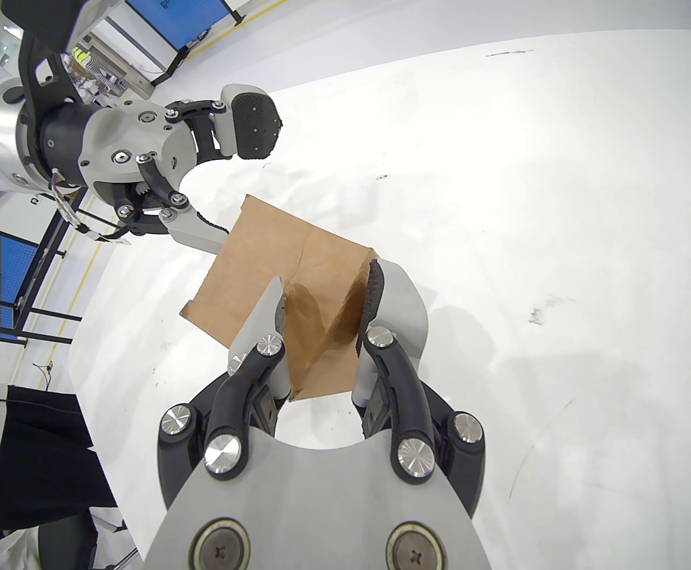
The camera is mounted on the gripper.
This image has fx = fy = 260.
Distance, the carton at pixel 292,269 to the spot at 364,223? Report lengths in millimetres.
116 millimetres

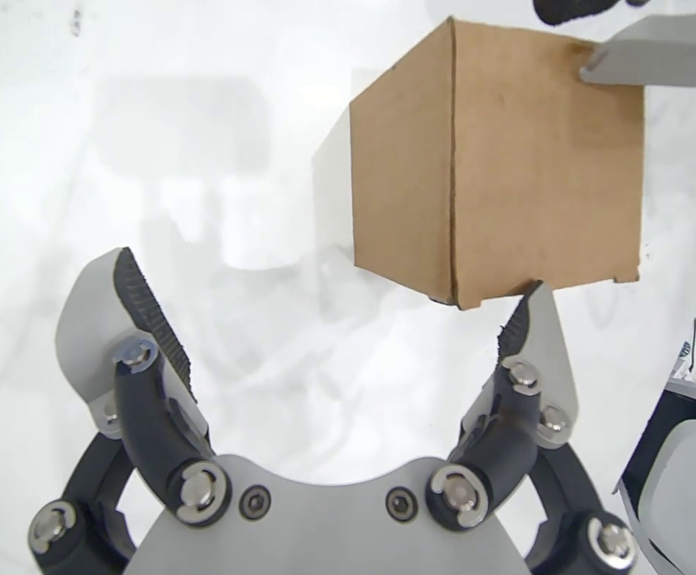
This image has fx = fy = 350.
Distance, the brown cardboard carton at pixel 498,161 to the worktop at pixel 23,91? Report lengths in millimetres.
176 millimetres

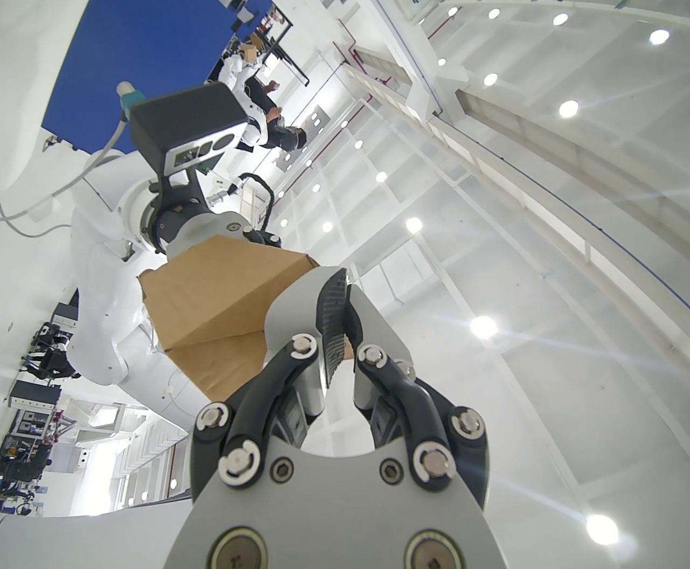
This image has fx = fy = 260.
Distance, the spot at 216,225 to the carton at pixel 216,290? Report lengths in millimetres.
103 millimetres

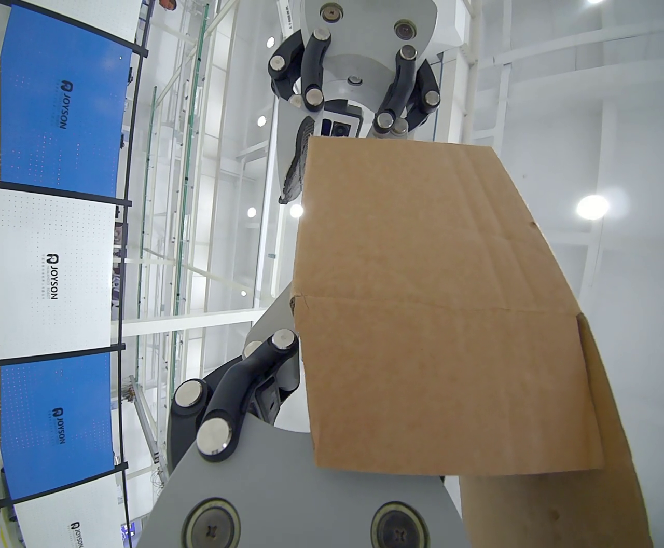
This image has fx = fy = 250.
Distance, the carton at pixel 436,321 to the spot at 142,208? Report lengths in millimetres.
5635 millimetres

